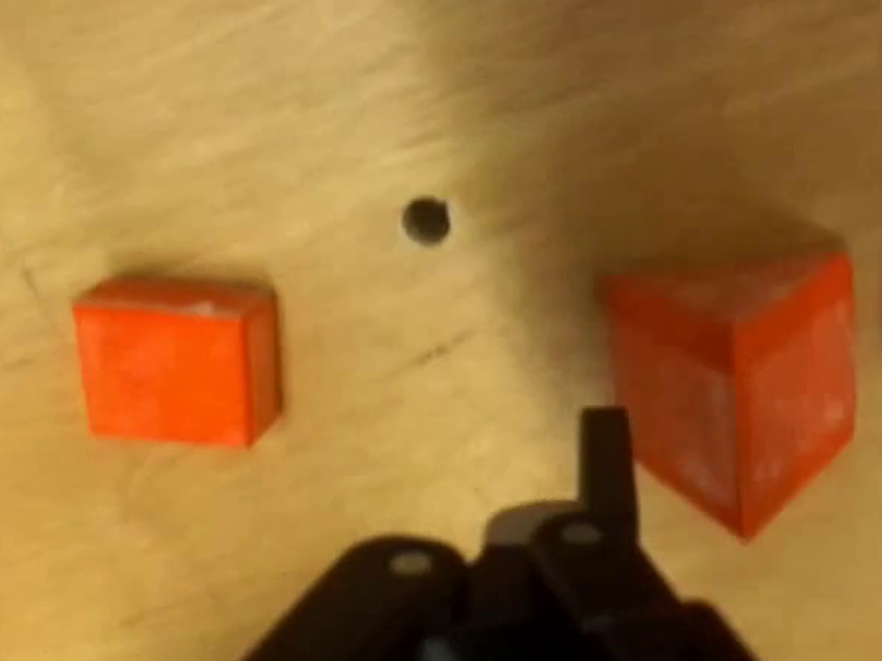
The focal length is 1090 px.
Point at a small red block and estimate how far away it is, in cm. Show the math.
Location: (163, 370)
Endpoints: (79, 362), (280, 362)
Apparent size = 280 - 79 = 201 px
True size: about 3.6 cm
Distance from the camera = focal length * true size / apparent size = 1090 * 3.6 / 201 = 19.5 cm
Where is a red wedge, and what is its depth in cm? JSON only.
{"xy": [736, 365], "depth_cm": 16.9}
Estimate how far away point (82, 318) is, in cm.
19.8
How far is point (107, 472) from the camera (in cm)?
23.1
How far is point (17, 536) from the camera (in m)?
0.239
